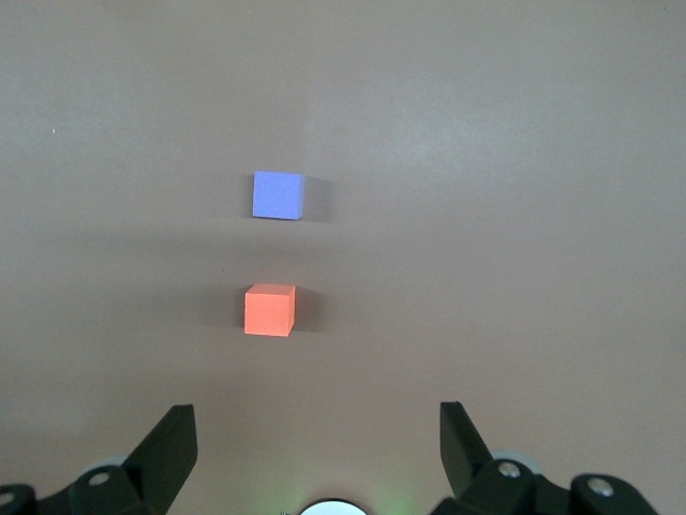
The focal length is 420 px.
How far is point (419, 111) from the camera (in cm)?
58.1
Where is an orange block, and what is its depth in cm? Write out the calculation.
Location: (270, 303)
Opposite edges: (244, 309), (293, 310)
Apparent size = √((293 − 244)² + (310 − 309)²) = 49 px
Physical size ≈ 6.9 cm
Distance from the camera = focal length × physical size / apparent size = 420 × 6.9 / 49 = 59.1 cm
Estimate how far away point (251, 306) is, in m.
0.58
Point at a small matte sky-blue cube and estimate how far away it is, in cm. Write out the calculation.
Location: (277, 190)
Opposite edges: (253, 193), (302, 197)
Apparent size = √((302 − 253)² + (197 − 193)²) = 49 px
Physical size ≈ 6.6 cm
Distance from the camera = focal length × physical size / apparent size = 420 × 6.6 / 49 = 56.6 cm
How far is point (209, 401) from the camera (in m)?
0.68
